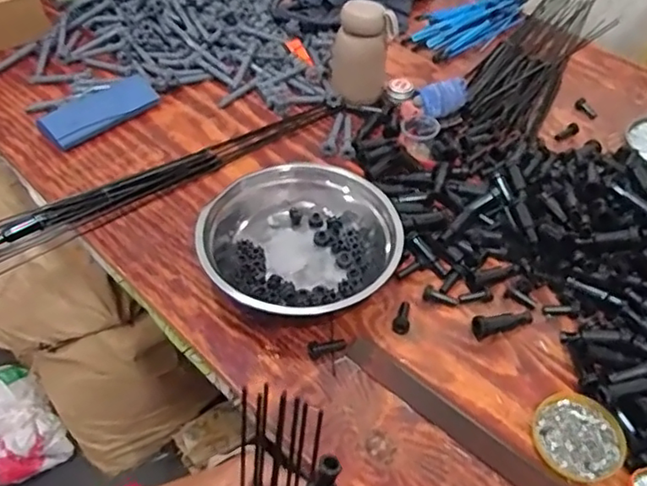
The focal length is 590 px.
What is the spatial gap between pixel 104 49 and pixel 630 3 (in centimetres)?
153.7

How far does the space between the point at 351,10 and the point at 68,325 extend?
71.7 cm

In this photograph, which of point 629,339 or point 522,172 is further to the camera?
point 522,172

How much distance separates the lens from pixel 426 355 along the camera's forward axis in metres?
0.62

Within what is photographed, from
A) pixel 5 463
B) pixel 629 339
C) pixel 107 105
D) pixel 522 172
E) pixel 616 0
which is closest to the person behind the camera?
pixel 629 339

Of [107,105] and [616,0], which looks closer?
[107,105]

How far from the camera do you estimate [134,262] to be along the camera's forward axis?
27.31 inches

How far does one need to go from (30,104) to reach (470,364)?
2.364 ft

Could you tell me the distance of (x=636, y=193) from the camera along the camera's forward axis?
0.70 metres

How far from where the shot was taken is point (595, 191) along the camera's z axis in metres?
0.73

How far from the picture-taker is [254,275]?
2.181 ft

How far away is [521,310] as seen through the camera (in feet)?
2.19

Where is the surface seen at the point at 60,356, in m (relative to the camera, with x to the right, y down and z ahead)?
(-0.490, 0.210, 1.112)

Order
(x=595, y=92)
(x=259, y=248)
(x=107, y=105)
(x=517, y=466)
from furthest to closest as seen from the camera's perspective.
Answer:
(x=595, y=92)
(x=107, y=105)
(x=259, y=248)
(x=517, y=466)

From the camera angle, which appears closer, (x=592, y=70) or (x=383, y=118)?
(x=383, y=118)

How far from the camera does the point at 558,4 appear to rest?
3.963 feet

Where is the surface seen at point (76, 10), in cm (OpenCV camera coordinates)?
(-42.4, -39.8, 102.4)

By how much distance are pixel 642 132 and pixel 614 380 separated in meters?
0.48

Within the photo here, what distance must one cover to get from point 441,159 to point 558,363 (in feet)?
1.04

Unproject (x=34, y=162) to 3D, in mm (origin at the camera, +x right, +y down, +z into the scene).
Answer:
(-382, -106, 789)

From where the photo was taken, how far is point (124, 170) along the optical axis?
2.646 ft

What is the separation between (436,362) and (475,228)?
7.62 inches

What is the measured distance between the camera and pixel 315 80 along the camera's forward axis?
936 millimetres
